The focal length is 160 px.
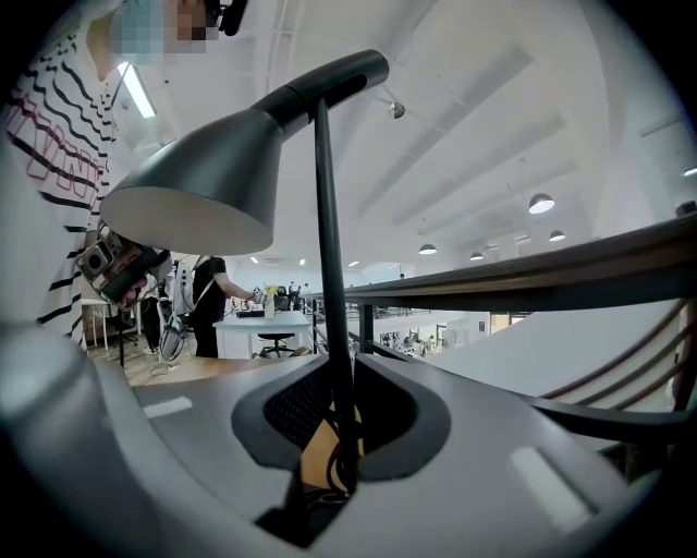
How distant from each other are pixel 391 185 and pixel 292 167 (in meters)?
2.74

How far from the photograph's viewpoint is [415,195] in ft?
15.04

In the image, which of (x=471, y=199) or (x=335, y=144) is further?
(x=471, y=199)

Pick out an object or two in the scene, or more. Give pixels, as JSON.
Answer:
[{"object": "thin black lamp stem", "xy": [328, 274]}, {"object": "white vaulted ceiling", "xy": [489, 98]}]

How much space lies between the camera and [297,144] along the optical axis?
2.88 m

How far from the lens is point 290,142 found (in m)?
2.78

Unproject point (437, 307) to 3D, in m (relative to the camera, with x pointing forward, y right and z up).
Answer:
(0.320, 0.200, -0.070)

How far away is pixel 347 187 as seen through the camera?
4.46 meters

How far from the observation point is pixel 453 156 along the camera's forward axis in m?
2.93

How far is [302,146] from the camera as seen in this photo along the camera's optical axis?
295.1 cm

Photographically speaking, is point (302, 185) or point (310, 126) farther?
point (302, 185)

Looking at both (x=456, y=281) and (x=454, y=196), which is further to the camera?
(x=454, y=196)

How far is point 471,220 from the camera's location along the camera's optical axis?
4980 millimetres

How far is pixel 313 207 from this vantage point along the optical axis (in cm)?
534.4

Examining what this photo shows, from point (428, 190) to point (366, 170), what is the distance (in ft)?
6.57

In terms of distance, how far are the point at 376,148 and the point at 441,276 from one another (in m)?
4.00

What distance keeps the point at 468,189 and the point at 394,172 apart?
2287mm

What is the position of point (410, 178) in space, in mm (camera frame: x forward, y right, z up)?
(3915, 1802, 2621)
